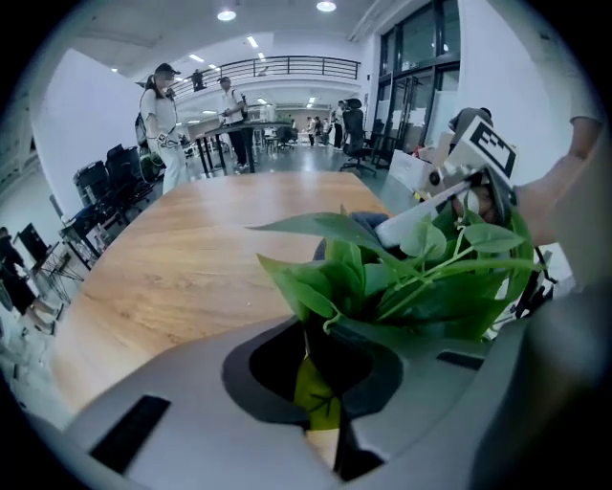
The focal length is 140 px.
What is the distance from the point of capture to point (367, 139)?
4049 mm

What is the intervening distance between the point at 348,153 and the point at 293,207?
7.407 ft

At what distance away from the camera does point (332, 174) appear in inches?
26.26

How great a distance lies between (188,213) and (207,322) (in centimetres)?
39.3

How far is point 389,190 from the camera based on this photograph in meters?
2.049

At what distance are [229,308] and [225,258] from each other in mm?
110

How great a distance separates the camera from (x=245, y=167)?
287.6 centimetres

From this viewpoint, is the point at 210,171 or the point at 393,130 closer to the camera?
the point at 210,171

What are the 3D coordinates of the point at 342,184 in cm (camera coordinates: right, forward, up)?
(15.6, 58.0, 25.4)

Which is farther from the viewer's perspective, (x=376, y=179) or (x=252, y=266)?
(x=376, y=179)

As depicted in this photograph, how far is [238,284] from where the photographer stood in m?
0.219

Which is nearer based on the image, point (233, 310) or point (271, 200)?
point (233, 310)

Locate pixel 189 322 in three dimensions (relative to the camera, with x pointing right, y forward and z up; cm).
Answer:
(-17.2, 16.3, -11.7)

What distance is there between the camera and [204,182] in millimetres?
623

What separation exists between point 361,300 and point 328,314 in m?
0.033

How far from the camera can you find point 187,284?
0.692 feet

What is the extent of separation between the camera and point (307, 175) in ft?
2.091

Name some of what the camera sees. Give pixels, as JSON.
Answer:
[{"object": "dark flower pot", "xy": [333, 346]}]
